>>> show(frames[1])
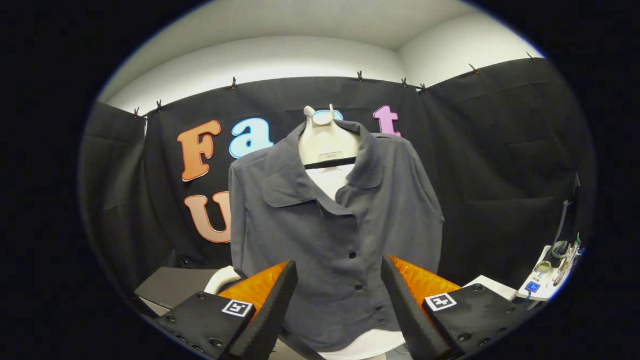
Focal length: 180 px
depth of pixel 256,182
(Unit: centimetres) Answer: 29.7 cm
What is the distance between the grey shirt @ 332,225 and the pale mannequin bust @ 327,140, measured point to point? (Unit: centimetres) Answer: 17.8 cm
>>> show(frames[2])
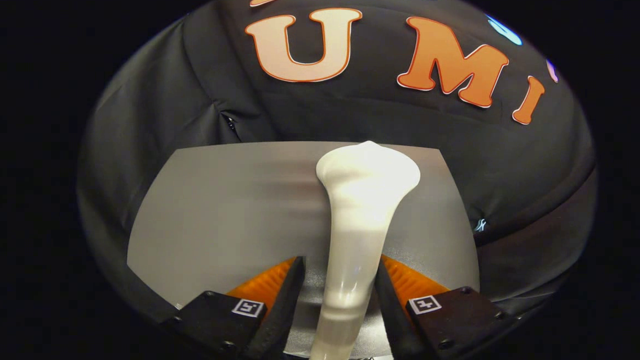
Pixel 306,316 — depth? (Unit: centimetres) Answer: 11.5 cm
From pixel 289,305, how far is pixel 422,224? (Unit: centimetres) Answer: 15.7 cm
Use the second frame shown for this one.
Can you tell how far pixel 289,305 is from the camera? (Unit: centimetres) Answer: 8.6 cm
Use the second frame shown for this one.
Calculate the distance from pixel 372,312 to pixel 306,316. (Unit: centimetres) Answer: 5.9 cm
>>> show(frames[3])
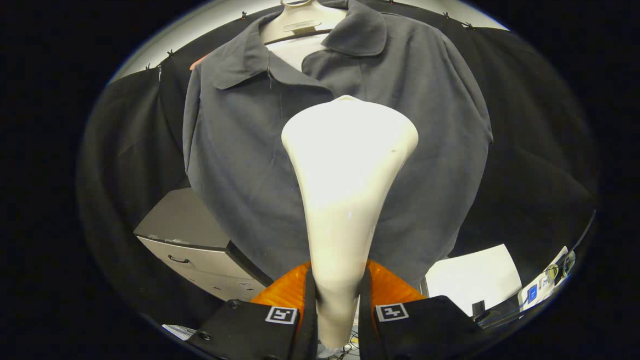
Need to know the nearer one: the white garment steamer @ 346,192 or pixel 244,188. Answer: the white garment steamer @ 346,192
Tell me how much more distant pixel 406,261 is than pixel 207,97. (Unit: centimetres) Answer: 8.9 cm
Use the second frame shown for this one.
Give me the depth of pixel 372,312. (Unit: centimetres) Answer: 10.7 cm
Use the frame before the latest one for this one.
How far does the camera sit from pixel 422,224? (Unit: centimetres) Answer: 16.5 cm
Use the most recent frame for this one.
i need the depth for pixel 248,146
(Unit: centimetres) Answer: 21.0 cm
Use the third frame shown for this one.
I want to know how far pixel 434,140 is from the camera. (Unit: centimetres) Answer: 18.2 cm
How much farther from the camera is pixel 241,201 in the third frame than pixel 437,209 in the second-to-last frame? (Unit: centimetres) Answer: 7.1 cm
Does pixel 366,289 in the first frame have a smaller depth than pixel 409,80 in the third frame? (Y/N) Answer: N
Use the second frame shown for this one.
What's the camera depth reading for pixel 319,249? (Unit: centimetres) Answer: 15.8 cm
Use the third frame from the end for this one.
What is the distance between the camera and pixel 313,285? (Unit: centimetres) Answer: 28.4 cm
